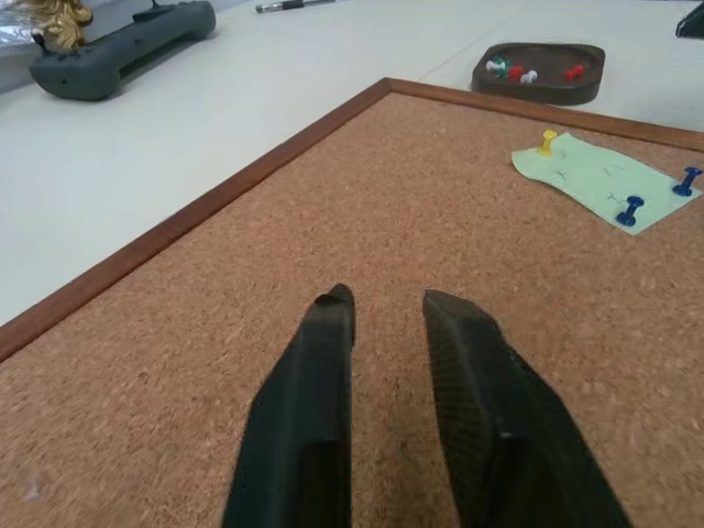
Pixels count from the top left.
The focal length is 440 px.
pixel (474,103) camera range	28 centimetres
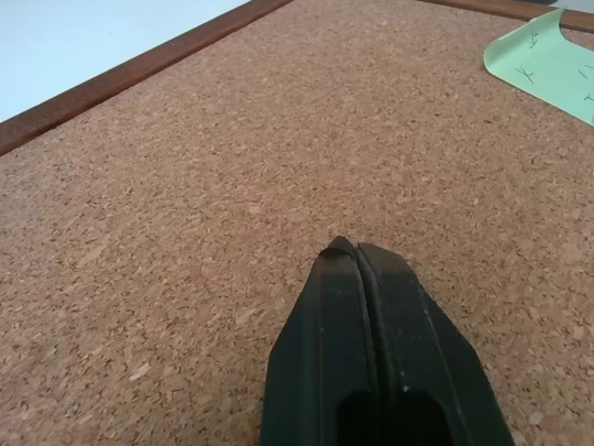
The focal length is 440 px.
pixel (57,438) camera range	9 centimetres
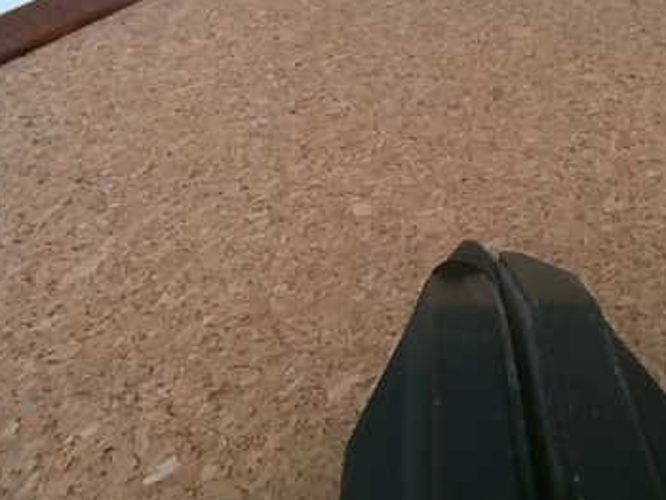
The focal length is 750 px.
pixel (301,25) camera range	18 centimetres
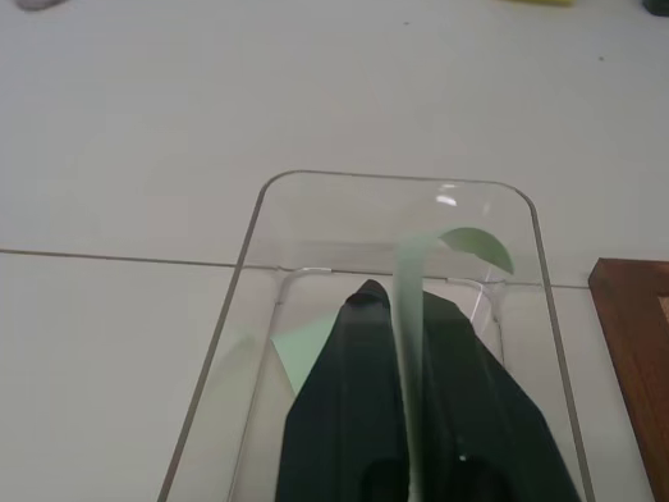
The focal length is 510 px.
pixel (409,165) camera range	29 centimetres
